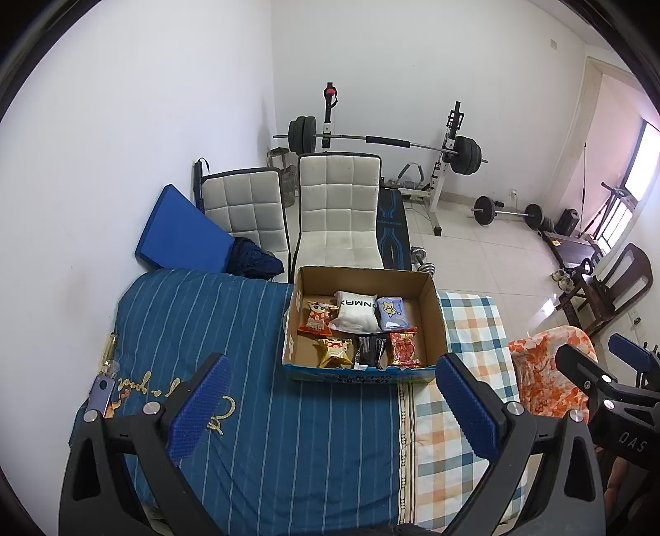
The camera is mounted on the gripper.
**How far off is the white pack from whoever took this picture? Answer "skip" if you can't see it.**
About 58.7 cm.

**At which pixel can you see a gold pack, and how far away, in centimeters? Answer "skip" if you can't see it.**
336,351, 53.0 cm

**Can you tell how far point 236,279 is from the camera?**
About 70.6 cm.

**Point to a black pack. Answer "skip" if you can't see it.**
369,351

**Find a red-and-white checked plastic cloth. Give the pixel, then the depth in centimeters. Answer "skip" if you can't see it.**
skip

